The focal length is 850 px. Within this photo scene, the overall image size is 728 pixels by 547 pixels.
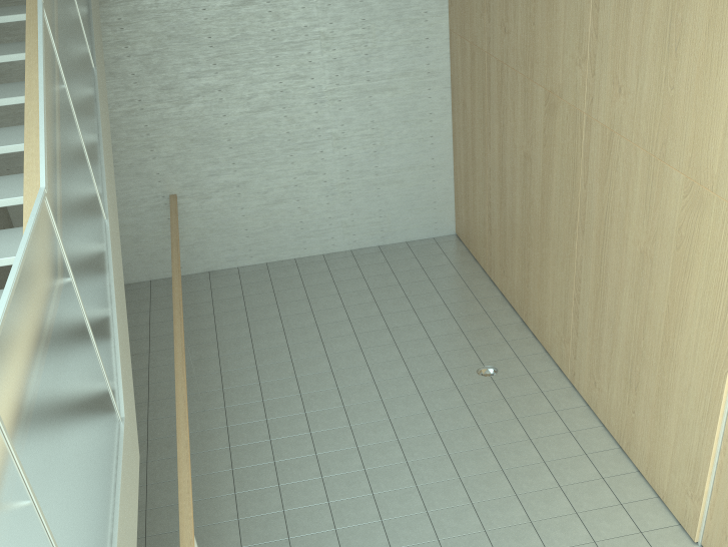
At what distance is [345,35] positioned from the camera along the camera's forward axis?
962cm

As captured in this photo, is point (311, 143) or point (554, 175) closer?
point (554, 175)

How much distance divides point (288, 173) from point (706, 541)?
630 cm

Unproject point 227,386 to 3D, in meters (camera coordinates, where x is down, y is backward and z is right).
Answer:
(0.96, -7.64, -1.20)

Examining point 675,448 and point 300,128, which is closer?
point 675,448

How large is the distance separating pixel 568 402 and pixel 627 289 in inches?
51.8

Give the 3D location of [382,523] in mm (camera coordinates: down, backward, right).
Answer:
(1631, -5622, 110)

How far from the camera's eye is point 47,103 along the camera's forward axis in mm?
4154

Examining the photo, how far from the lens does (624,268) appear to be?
19.4 feet

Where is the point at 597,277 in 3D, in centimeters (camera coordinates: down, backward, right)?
(2, -640, 168)

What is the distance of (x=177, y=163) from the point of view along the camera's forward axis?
9.72 metres

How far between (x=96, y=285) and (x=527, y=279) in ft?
15.3

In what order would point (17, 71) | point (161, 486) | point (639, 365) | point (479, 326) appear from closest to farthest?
point (639, 365) → point (161, 486) → point (479, 326) → point (17, 71)

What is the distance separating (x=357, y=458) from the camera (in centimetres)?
640

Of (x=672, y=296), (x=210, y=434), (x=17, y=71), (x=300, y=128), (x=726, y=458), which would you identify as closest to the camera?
(x=726, y=458)

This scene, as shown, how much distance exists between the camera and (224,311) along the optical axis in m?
9.12

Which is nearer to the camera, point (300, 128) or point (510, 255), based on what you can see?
point (510, 255)

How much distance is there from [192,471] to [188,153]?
4190mm

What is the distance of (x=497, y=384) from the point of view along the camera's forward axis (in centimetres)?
724

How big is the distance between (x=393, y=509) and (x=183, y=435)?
4.97 feet

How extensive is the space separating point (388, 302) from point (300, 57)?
2515mm

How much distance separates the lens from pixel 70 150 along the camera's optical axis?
14.6 feet

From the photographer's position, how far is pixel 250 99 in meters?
9.65
